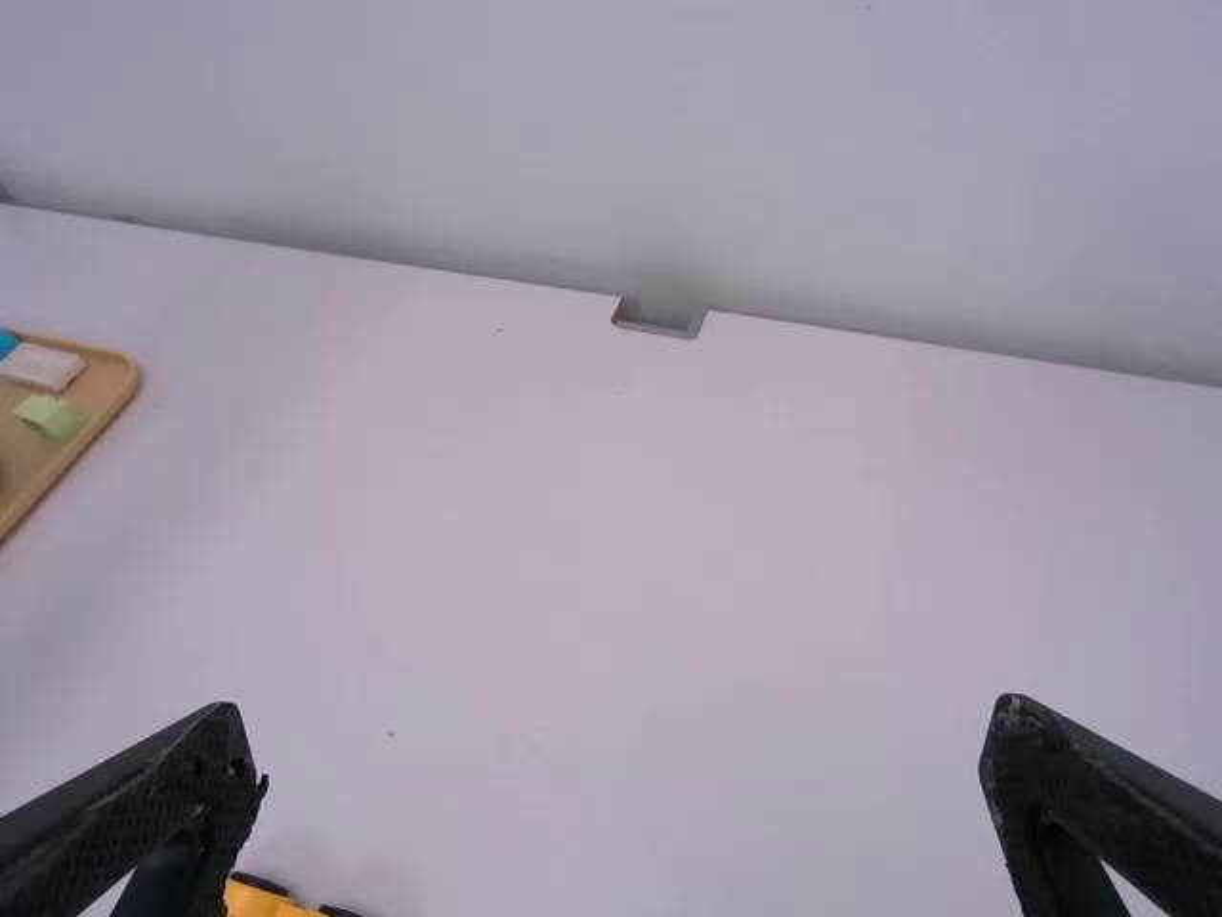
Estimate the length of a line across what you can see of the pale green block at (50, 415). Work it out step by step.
Real size ≈ 3.9 cm
Edge pixels: (27, 399), (74, 432)
Size in pixels = sqrt((74 - 27)^2 + (432 - 399)^2) = 57 px
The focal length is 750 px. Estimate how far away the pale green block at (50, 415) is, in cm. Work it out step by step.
Depth = focal length * real size / size in pixels = 750 * 3.9 / 57 = 51.3 cm
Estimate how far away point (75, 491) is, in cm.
51.1
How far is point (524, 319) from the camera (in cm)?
55.4
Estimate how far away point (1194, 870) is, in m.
0.061
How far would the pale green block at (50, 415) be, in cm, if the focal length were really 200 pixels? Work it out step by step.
Depth = focal length * real size / size in pixels = 200 * 3.9 / 57 = 13.7 cm
